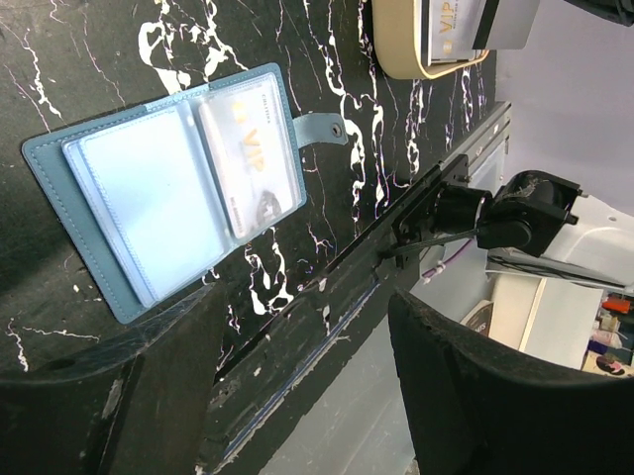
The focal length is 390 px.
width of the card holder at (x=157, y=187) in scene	9.8 centimeters
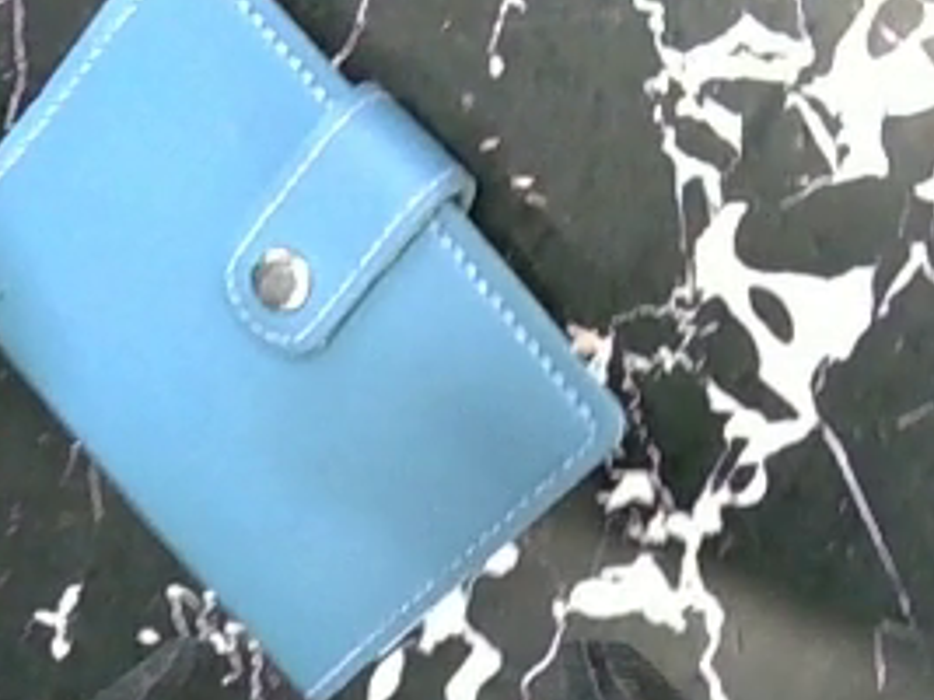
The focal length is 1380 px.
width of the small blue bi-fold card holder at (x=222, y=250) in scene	10.3 centimeters
